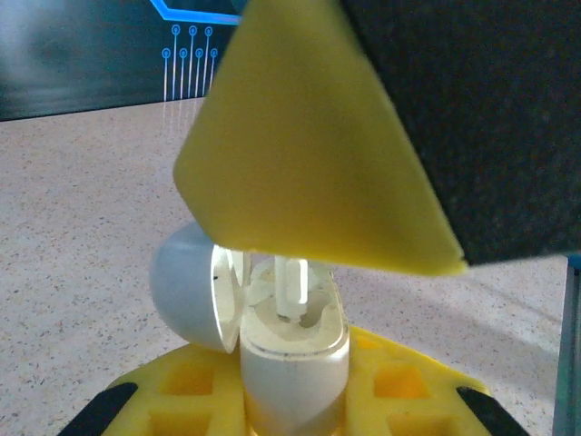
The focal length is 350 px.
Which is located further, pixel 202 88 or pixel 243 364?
pixel 202 88

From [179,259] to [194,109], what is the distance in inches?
26.09

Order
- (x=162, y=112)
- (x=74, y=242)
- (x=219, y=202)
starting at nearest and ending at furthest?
1. (x=219, y=202)
2. (x=74, y=242)
3. (x=162, y=112)

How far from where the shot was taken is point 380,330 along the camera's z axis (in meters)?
0.34

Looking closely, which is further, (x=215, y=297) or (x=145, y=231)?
(x=145, y=231)

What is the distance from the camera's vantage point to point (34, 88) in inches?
19.34

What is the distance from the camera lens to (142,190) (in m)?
0.43

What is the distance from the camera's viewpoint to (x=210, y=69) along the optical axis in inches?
28.12

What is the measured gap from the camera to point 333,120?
3.3 centimetres

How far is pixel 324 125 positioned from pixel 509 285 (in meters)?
0.52

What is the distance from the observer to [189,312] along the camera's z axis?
6.0 centimetres

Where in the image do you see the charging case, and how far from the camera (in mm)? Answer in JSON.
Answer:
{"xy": [295, 360], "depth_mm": 55}

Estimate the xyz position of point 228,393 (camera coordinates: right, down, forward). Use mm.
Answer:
(-11, 30, 60)

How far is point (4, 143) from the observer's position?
0.44 m

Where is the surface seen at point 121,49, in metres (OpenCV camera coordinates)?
(-0.269, -0.267, 0.557)

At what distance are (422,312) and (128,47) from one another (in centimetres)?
58.2

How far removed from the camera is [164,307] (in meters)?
0.06

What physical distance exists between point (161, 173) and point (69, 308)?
22.7 centimetres
